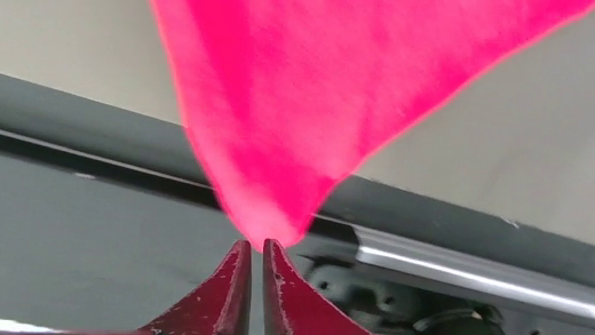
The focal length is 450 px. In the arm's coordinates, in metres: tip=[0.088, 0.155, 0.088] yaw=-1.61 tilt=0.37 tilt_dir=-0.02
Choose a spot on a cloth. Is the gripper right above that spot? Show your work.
Cloth: at (319, 28)
Going straight down, the gripper lands at: (260, 150)
Gap right in the image ~ 0.026 m
Gap up in the image ~ 0.057 m
Image right, in the arm's axes = (cos(yaw), sin(yaw)) = (cos(-1.61), sin(-1.61)) = (-0.039, -0.999)
Image up, in the arm's axes = (-sin(yaw), cos(yaw)) = (0.999, -0.039)
Move = gap right * image right + gap up * image up = 0.026 * (-0.039, -0.999) + 0.057 * (0.999, -0.039) = (0.056, -0.028) m
Target = tip + move = (0.088, 0.155) + (0.056, -0.028) = (0.144, 0.127) m
Length of the move = sqrt(0.056**2 + (-0.028)**2) = 0.063 m
Lined up (within 0.02 m)? 0.063 >= 0.02, so no
